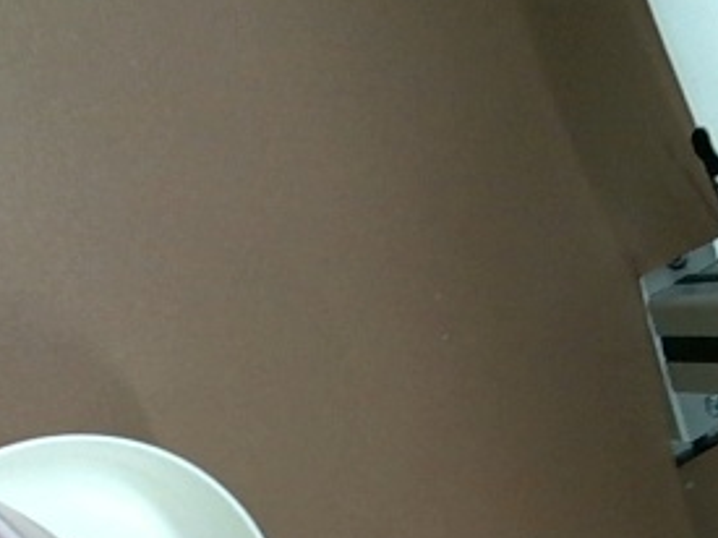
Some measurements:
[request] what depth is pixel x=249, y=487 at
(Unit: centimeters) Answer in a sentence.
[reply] The z-distance from the camera to pixel x=249, y=487 is 31.8cm.
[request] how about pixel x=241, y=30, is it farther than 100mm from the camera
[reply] yes
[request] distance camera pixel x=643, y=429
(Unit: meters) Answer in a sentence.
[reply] Pixel x=643, y=429 sits 0.393m from the camera.
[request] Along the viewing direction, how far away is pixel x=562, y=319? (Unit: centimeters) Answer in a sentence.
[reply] Pixel x=562, y=319 appears at a camera distance of 37.8cm.
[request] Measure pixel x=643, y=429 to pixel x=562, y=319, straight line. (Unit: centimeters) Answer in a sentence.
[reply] Pixel x=643, y=429 and pixel x=562, y=319 sit about 5.7cm from each other.
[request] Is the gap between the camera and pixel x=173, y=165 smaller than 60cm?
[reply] yes
